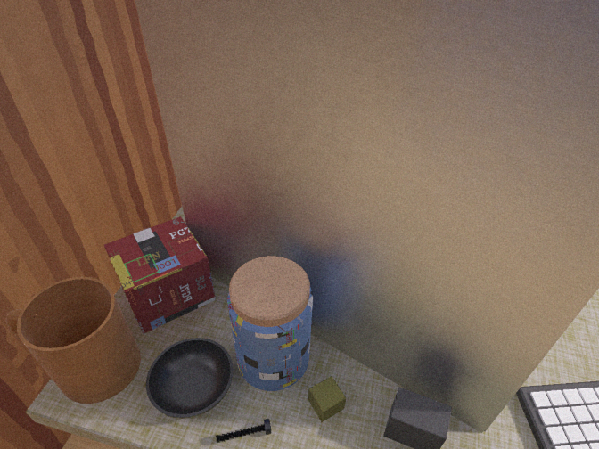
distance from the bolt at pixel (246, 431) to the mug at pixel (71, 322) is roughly 23 cm
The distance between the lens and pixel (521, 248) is 30 cm.
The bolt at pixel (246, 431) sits 45 cm from the camera.
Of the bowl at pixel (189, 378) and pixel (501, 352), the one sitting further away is the bowl at pixel (189, 378).
